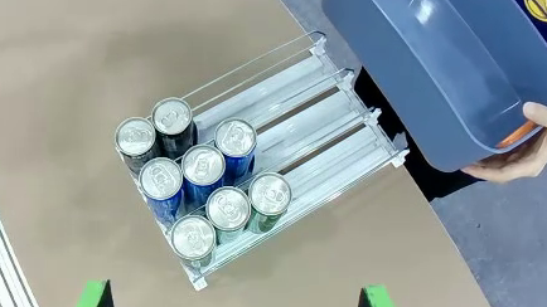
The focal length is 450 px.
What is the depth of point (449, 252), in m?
0.648
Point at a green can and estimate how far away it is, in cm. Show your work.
Pixel: (269, 194)
Opposite edges: (251, 202), (288, 204)
Size in pixels = √((288 - 251)² + (204 - 202)²) = 37 px
Actual size ≈ 4.4 cm
Distance = focal length · actual size / size in pixels = 450 · 4.4 / 37 = 53.5 cm
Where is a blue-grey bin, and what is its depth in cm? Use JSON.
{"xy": [439, 34], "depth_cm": 51.9}
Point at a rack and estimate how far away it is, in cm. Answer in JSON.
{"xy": [319, 137], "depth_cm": 69.5}
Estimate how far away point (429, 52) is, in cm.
51.3
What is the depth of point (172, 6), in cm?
77.2
